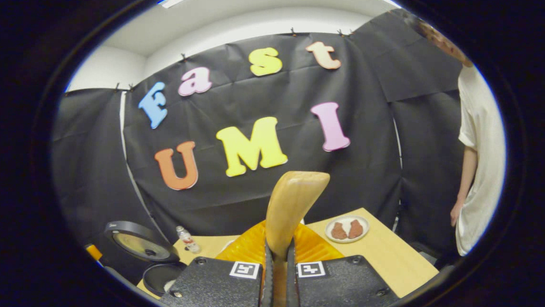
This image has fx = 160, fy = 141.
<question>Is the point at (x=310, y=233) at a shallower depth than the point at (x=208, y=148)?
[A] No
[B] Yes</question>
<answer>B</answer>
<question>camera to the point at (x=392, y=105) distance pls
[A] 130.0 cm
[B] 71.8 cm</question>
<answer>B</answer>
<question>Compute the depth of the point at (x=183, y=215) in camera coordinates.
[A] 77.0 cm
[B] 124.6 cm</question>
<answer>A</answer>
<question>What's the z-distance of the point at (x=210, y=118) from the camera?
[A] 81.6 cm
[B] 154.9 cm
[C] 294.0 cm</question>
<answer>A</answer>
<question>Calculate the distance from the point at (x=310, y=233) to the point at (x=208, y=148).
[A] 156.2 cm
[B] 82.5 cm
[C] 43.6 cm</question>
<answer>B</answer>
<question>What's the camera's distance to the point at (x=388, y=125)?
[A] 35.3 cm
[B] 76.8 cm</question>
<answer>B</answer>
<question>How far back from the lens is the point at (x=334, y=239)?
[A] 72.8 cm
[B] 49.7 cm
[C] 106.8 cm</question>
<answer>B</answer>
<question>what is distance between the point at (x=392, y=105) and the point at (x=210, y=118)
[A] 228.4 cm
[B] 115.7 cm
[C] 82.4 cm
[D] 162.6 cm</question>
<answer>B</answer>
